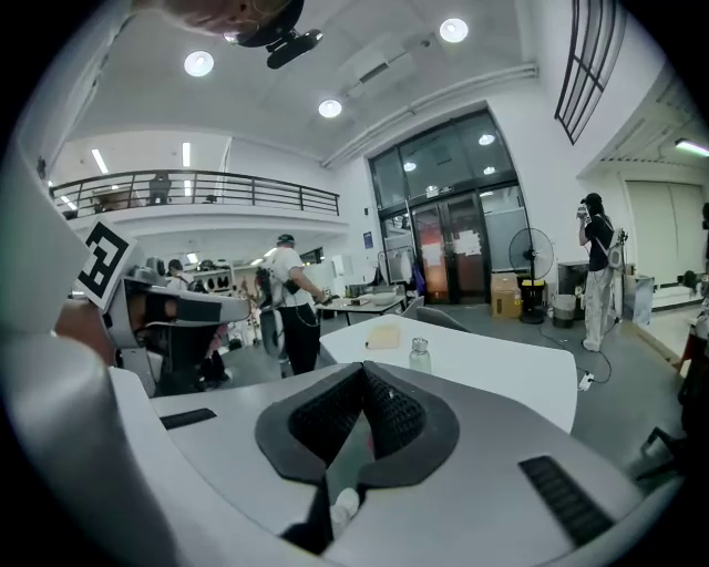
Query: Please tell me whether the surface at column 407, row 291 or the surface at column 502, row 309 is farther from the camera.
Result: The surface at column 407, row 291
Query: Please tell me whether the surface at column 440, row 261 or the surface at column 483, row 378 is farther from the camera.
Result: The surface at column 440, row 261
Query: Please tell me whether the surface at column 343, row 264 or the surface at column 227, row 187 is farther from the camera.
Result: The surface at column 343, row 264
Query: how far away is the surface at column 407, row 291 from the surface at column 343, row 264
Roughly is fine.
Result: 2.1 m
